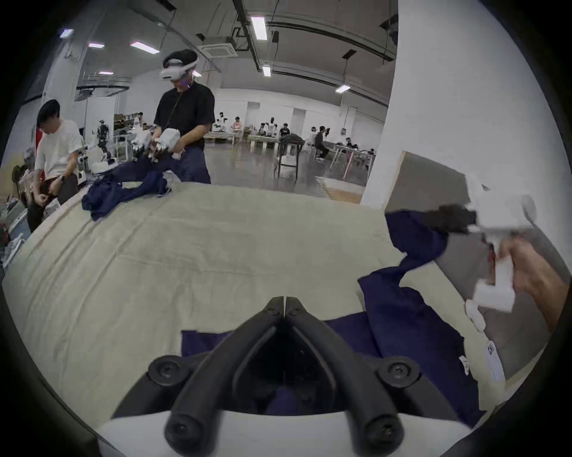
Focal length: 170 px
* **point x=388, y=261 depth estimate (cm):** 47.9
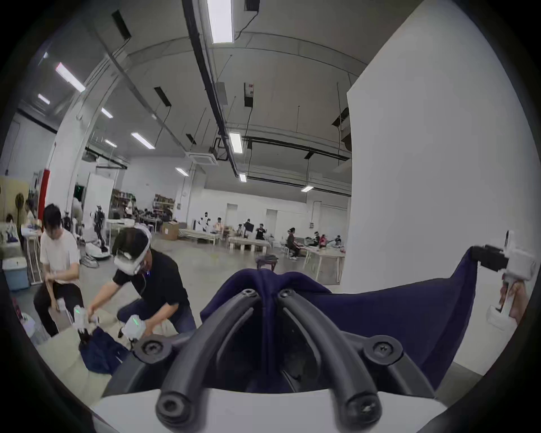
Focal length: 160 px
* **point x=159, y=298 depth estimate (cm):** 88.4
